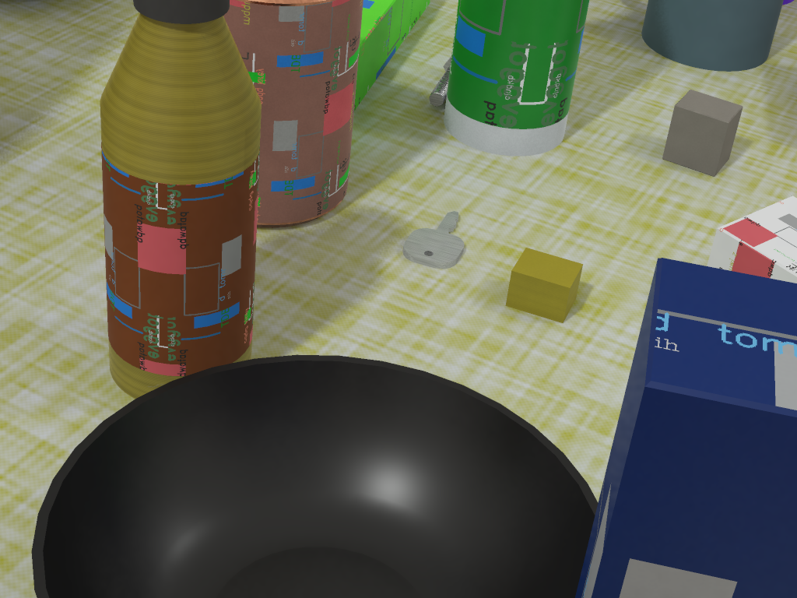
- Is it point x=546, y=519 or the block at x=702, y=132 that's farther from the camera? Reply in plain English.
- Ranking point x=546, y=519 and the block at x=702, y=132 by depth, the farther comes out as the block at x=702, y=132.
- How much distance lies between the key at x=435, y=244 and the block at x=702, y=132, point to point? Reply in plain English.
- The segment joining the key at x=435, y=244 and the block at x=702, y=132 has a length of 16 centimeters.
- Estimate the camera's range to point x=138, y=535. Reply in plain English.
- The distance between the camera and point x=138, y=535 comes out to 42 centimeters.
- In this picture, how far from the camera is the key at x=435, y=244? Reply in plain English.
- In this image, the depth of the key at x=435, y=244 is roughly 59 centimeters.
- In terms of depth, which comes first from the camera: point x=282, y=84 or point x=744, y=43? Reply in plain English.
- Depth-wise, of point x=282, y=84 and point x=744, y=43, the nearer is point x=282, y=84.
